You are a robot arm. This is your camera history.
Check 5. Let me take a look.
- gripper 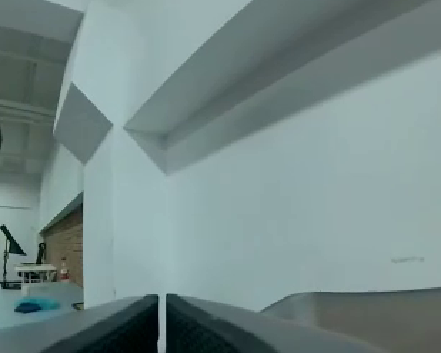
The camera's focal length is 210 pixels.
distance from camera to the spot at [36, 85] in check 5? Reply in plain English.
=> The camera is separated from the spot at [36, 85] in check 5 by 200.2 centimetres.
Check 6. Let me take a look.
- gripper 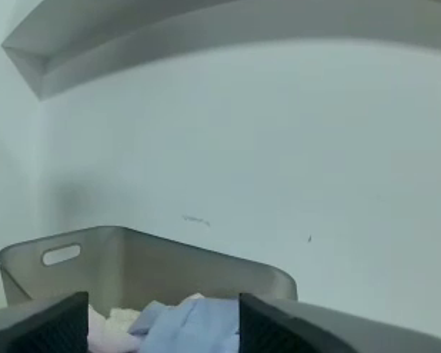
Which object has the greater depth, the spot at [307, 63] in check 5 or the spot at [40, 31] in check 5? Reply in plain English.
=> Comparing the spot at [40, 31] in check 5 and the spot at [307, 63] in check 5, the more distant object is the spot at [40, 31] in check 5.
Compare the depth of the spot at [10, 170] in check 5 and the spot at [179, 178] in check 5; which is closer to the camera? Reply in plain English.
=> Looking at the spot at [10, 170] in check 5 and the spot at [179, 178] in check 5, the camera sits closer to the spot at [179, 178] in check 5.
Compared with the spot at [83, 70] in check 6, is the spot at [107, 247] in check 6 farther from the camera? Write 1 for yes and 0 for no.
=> 0
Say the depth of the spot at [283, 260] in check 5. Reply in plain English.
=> The depth of the spot at [283, 260] in check 5 is 40.5 centimetres.
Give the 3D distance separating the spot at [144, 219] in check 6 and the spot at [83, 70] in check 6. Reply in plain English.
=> Taking depth into account, the spot at [144, 219] in check 6 and the spot at [83, 70] in check 6 are 41.3 centimetres apart.
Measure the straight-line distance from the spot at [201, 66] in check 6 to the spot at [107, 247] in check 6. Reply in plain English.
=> The Euclidean distance from the spot at [201, 66] in check 6 to the spot at [107, 247] in check 6 measures 37.9 centimetres.
